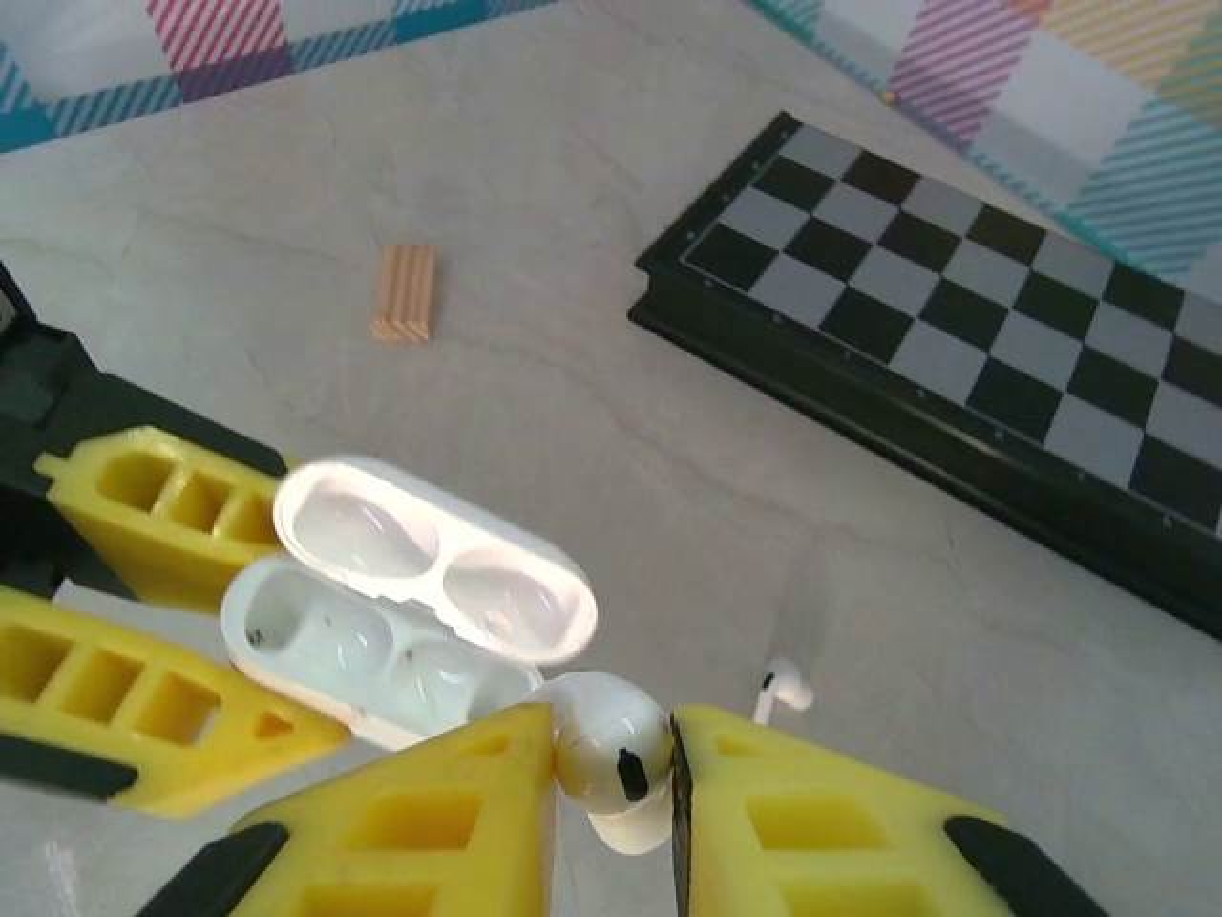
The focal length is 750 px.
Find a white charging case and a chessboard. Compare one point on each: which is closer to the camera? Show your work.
White charging case: pixel (409, 616), depth ≈ 13.6 cm
Chessboard: pixel (1012, 363), depth ≈ 37.6 cm
Comparison: 13.6 < 37.6
Closer: white charging case
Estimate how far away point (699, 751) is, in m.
0.076
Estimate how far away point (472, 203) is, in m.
0.470
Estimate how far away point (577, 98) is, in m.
0.543
